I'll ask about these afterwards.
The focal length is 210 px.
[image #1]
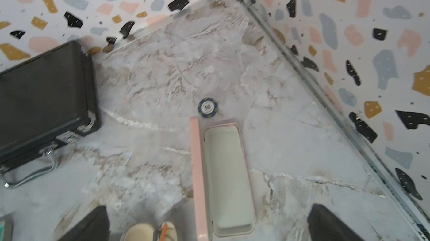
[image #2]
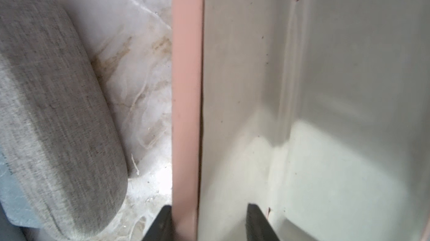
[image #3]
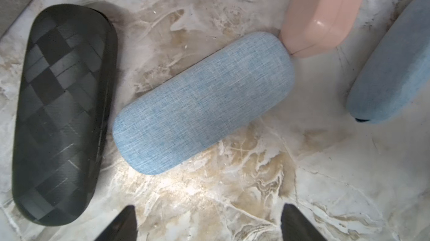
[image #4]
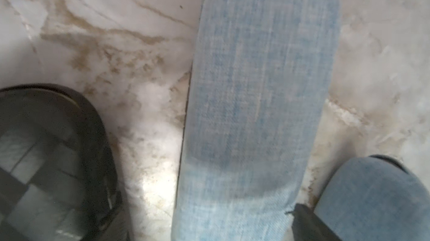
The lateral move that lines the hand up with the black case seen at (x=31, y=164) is 3.0 inches left.
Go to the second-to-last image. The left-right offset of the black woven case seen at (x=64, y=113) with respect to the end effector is 4.2 inches left.
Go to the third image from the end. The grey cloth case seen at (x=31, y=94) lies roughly 4.3 inches from the fingertips.
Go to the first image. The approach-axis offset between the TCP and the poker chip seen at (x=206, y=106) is 11.8 inches.
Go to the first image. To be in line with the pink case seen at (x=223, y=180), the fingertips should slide 0.8 inches right.
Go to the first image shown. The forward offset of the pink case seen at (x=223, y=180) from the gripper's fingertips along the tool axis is 7.7 inches.
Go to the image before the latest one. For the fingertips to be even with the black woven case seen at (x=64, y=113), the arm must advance 2.6 inches.
